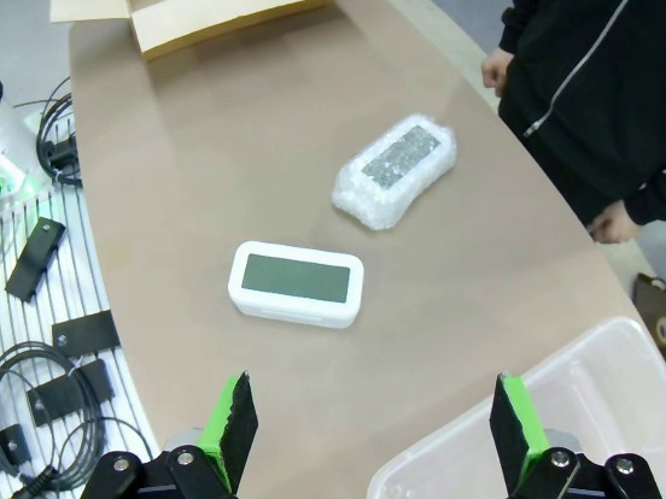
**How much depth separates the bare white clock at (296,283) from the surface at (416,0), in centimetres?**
170.5

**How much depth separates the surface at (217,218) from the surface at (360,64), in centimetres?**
12.9

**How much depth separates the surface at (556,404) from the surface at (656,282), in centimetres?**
103.6

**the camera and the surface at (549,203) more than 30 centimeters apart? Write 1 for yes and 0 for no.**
1

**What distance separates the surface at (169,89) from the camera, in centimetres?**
61.8

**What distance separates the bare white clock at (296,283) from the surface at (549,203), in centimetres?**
37.1

